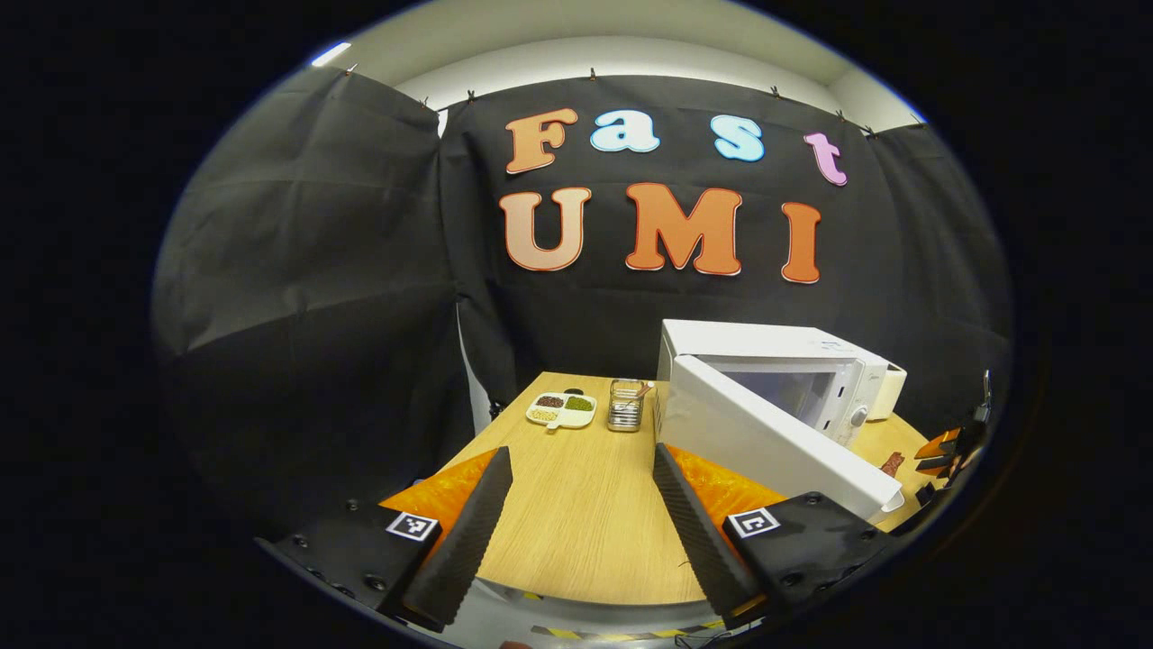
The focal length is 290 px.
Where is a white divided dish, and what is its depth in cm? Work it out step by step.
Position in the image: (570, 417)
Edges: (526, 410), (594, 414)
Apparent size = sqrt((594 - 526)**2 + (414 - 410)**2) = 68 px
Physical size ~ 16.6 cm
Distance from the camera = focal length * physical size / apparent size = 290 * 16.6 / 68 = 70.8 cm
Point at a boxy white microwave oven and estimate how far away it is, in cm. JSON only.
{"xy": [803, 404], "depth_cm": 41.4}
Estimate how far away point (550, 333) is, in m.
1.03
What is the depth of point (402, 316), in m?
0.82
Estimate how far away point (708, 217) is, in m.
0.76
